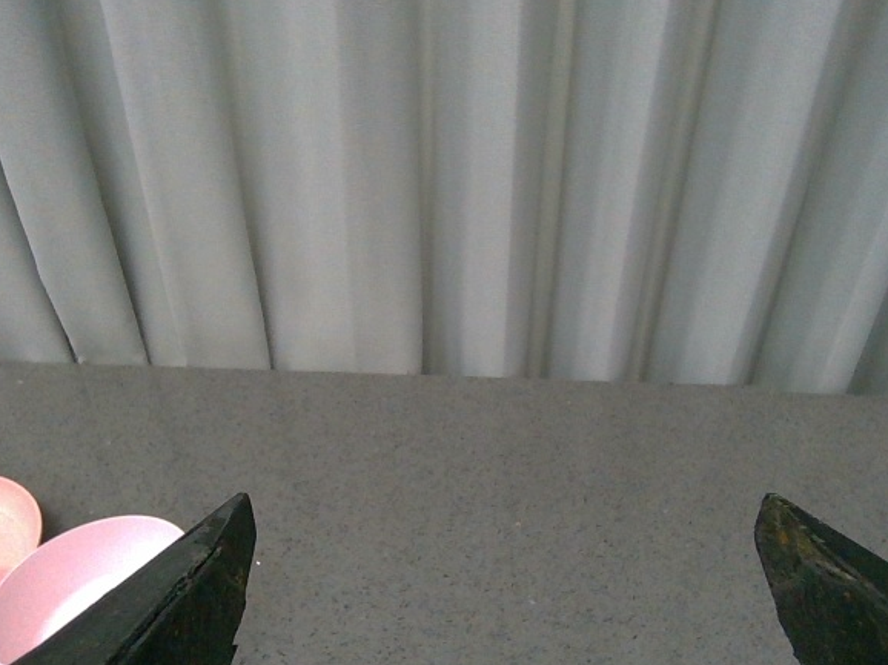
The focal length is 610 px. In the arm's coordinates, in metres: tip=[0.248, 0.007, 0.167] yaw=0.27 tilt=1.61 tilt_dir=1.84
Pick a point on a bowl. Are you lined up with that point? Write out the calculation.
Bowl: pixel (66, 585)
Where the gripper would land if lowered vertically: below the image
Error right in the image ≈ -0.270 m
Error up in the image ≈ 0.221 m
Image right, in the arm's axes = (cos(yaw), sin(yaw)) = (cos(0.27), sin(0.27)) = (0.964, 0.267)
Image up, in the arm's axes = (-sin(yaw), cos(yaw)) = (-0.267, 0.964)
Move = error right × image right + error up × image up = -0.270 × (0.964, 0.267) + 0.221 × (-0.267, 0.964) = (-0.319, 0.141) m
Target = tip + move = (0.248, 0.007) + (-0.319, 0.141) = (-0.071, 0.148) m
Length of the move = √((-0.319)² + 0.141²) = 0.349 m
Lined up (within 0.02 m)? 0.349 ≥ 0.02, so no
